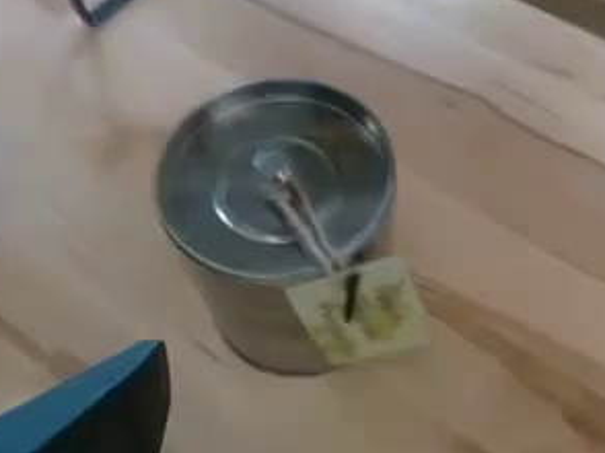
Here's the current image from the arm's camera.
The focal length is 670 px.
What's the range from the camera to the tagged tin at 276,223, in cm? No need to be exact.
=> Maybe 20 cm.
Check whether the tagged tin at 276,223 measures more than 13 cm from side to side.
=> No.
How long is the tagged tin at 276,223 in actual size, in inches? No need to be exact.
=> It measures roughly 4 in.
